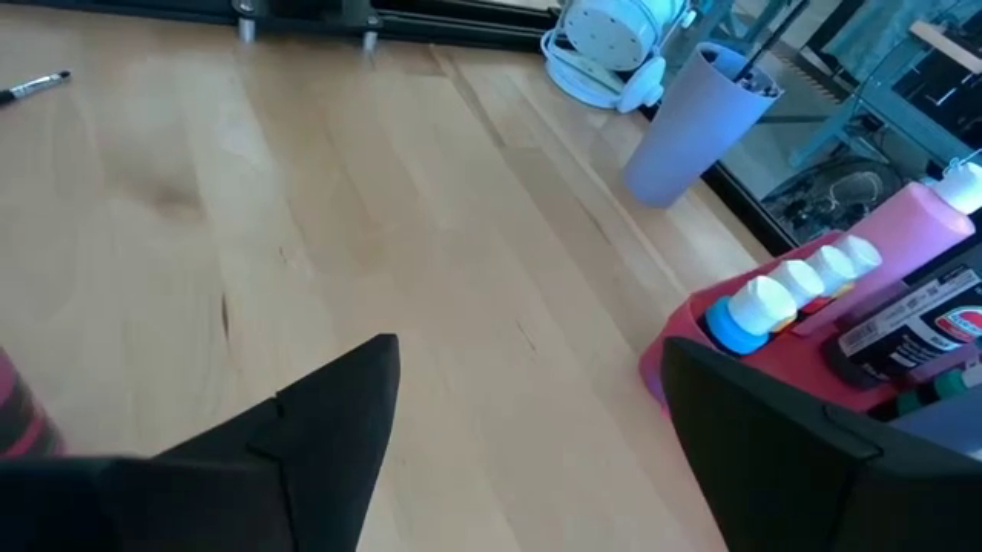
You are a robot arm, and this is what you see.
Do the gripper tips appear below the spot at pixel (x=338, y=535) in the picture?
no
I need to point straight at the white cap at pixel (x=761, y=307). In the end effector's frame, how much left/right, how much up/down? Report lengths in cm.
right: 13.3cm / down: 5.4cm
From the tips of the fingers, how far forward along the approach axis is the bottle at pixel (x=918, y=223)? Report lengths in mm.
approx. 230mm
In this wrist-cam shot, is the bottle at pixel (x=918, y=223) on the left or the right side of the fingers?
right
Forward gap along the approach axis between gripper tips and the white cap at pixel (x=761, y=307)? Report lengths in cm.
approx. 14.4cm
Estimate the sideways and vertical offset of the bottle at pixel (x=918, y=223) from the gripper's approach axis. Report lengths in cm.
right: 28.0cm / down: 3.1cm
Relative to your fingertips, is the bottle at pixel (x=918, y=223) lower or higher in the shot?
higher
